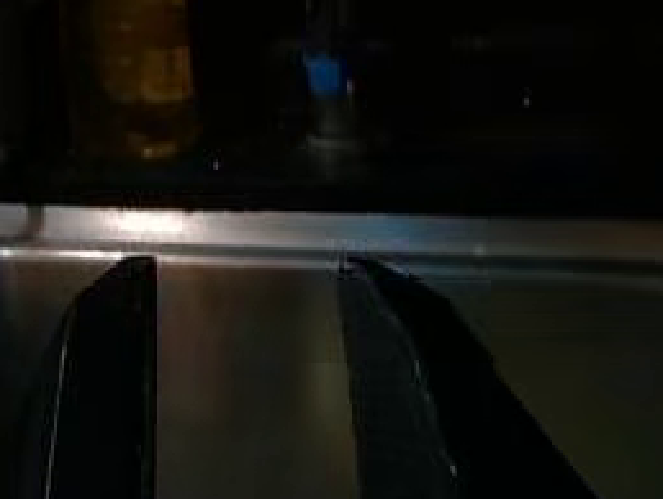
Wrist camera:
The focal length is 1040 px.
The camera depth at point (299, 122) is 58.1cm.
Point (152, 189) is at a depth of 50.9cm.
As the crow flies, point (515, 289) to point (299, 122) is 18.1cm.
From the lens, point (373, 441) is about 9.7cm away.
